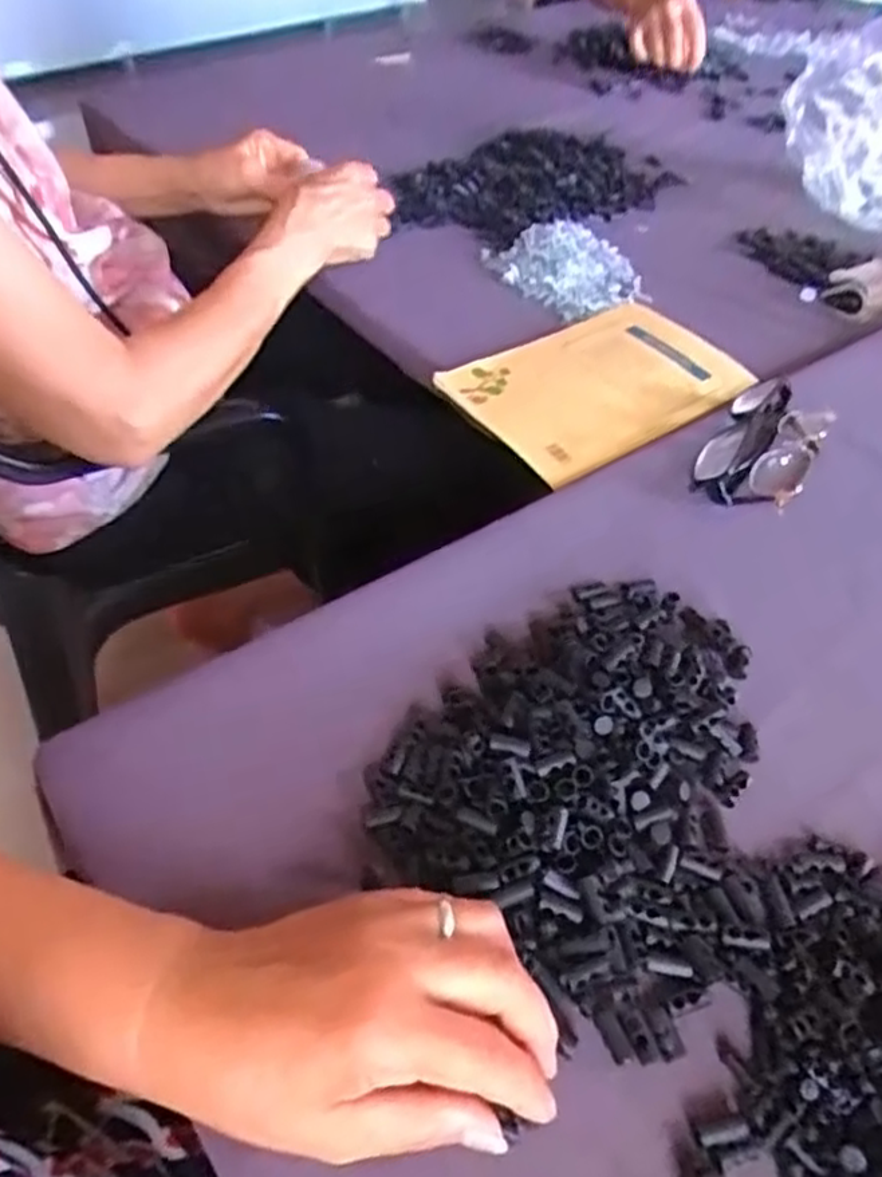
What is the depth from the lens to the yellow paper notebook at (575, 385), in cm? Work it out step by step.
Edges: (432, 379), (756, 381)
True span parallel to the image plane ~ 24.3 cm
Apparent span = sqrt((756 - 432)**2 + (381 - 379)**2) = 324 px
Focal length ~ 840 px
Depth = focal length * true span / apparent span = 840 * 24.3 / 324 = 63.0 cm
